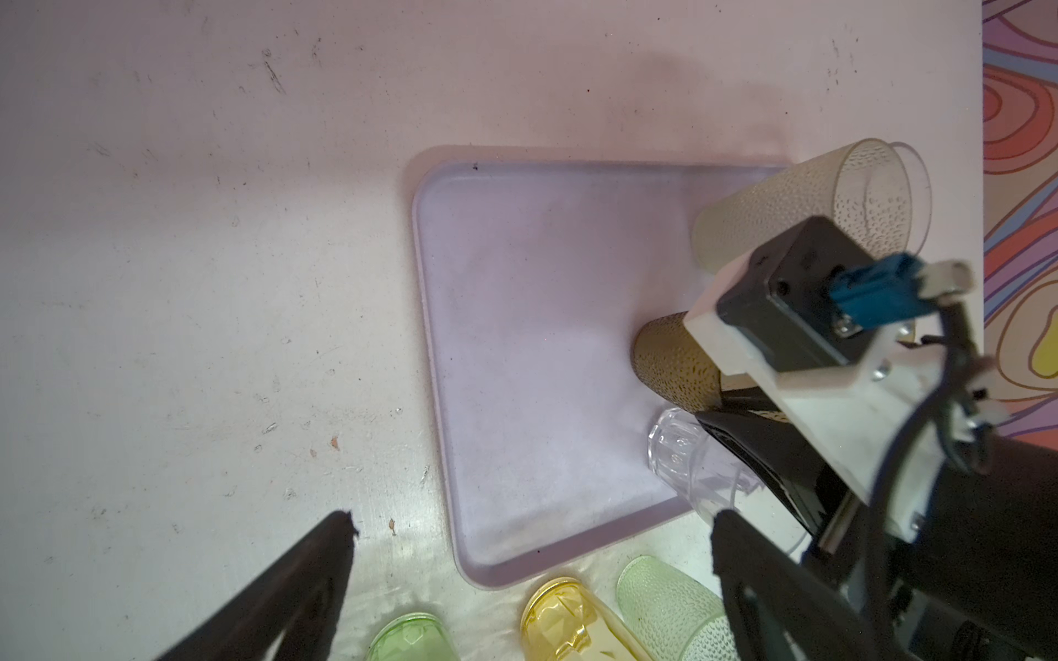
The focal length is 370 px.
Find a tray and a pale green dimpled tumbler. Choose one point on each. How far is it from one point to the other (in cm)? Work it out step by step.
Tray: pixel (552, 249), depth ~ 26.6 cm
Pale green dimpled tumbler: pixel (674, 613), depth ~ 26.3 cm
Difference in the image plane ~ 25.8 cm
Depth difference = 26.6 - 26.3 = 0.3 cm
Straight-line distance = sqrt(difference in the image plane**2 + depth difference**2) = sqrt(25.8**2 + 0.3**2) = 25.8 cm
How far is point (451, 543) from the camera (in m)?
0.250
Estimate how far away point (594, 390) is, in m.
0.282
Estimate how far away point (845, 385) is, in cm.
11.2
